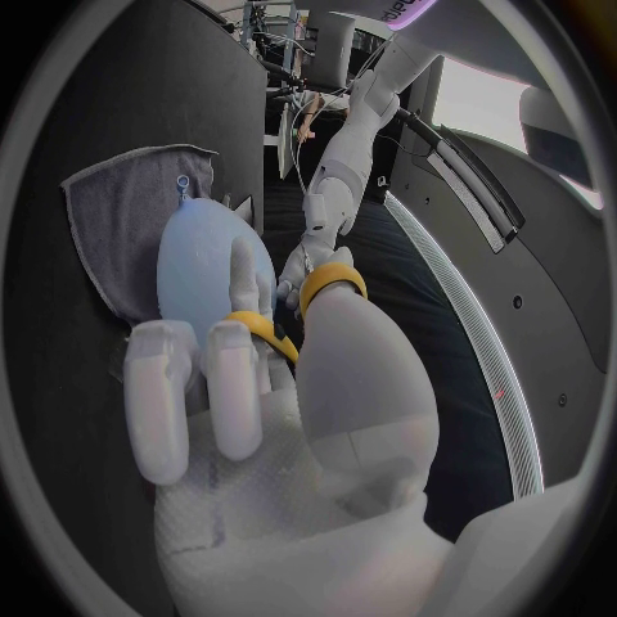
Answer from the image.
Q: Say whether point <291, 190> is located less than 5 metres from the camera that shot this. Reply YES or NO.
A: YES
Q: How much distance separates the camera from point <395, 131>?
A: Approximately 1.96 metres.
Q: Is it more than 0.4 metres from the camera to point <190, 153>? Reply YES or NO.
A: NO
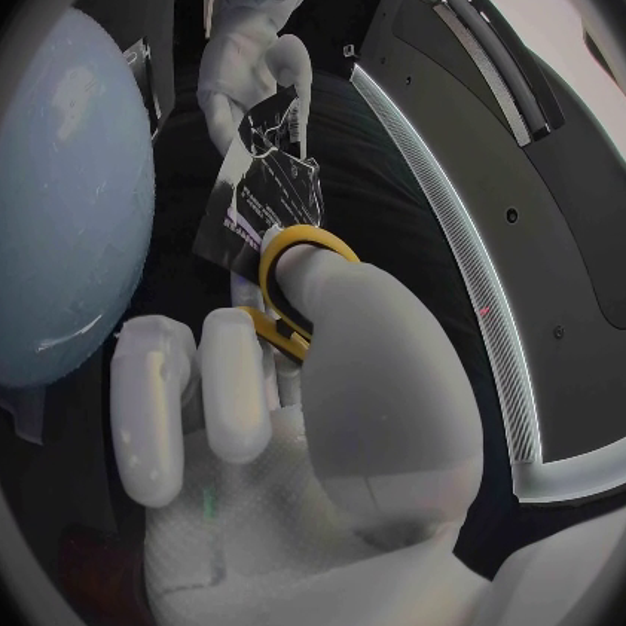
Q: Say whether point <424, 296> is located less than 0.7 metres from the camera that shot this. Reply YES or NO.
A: NO
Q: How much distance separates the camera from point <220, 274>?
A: Approximately 0.62 metres.
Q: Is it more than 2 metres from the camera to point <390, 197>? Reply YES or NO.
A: NO
